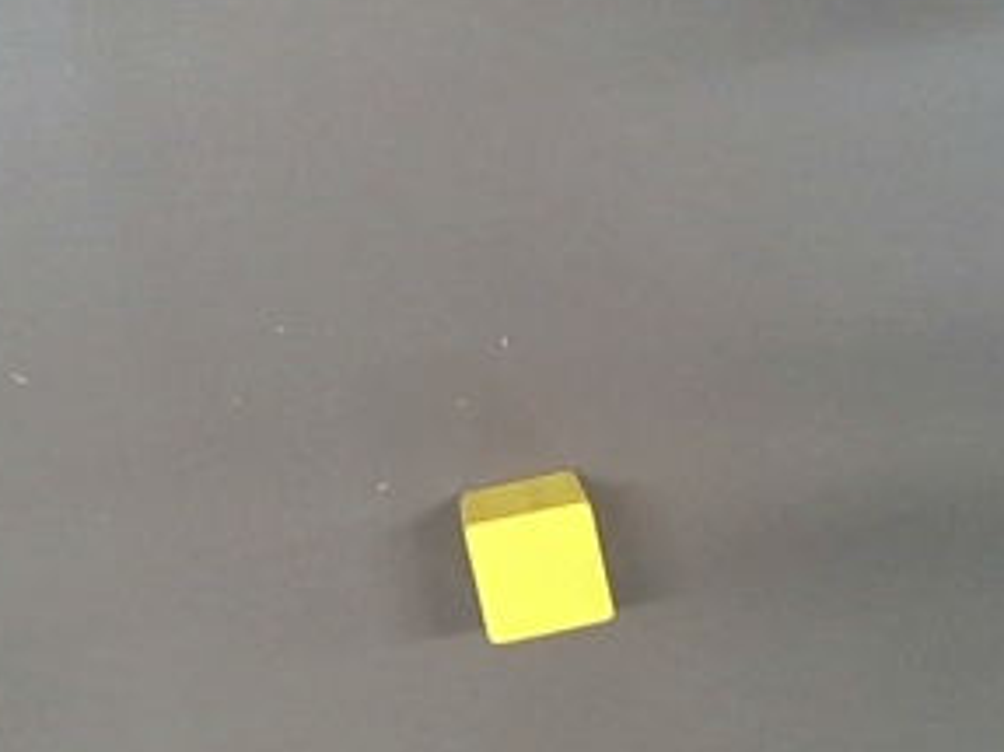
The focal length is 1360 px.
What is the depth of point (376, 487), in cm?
56.6
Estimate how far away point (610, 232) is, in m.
0.545
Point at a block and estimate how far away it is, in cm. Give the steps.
Position in the image: (536, 561)
Opposite edges: (519, 479), (554, 636)
Apparent size = sqrt((554 - 519)**2 + (636 - 479)**2) = 161 px
Actual size ~ 6.4 cm
Depth = focal length * actual size / apparent size = 1360 * 6.4 / 161 = 54.1 cm
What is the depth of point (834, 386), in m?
0.552
